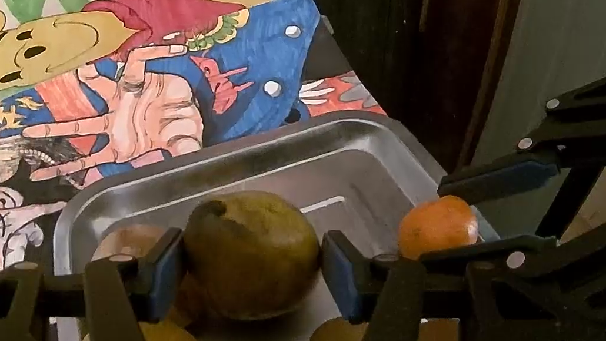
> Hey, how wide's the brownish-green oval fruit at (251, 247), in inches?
1.7 inches
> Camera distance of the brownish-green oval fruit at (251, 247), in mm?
132 millimeters
